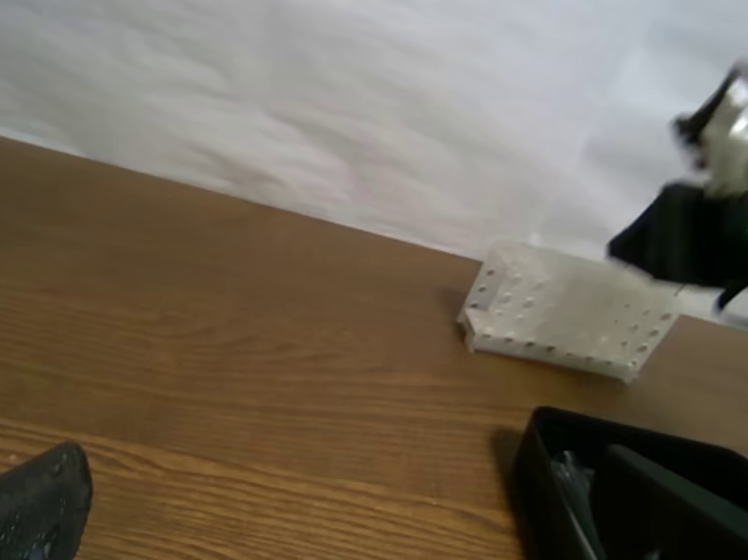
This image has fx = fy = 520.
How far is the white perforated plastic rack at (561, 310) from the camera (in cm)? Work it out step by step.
Actual size ≈ 19.1 cm
Edge pixels: (471, 292), (665, 331)
Apparent size = √((665 − 471)² + (331 − 292)²) = 198 px
Distance = focal length × actual size / apparent size = 520 × 19.1 / 198 = 50.2 cm
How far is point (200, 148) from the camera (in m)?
0.597
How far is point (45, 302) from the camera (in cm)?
37.5
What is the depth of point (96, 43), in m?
0.540
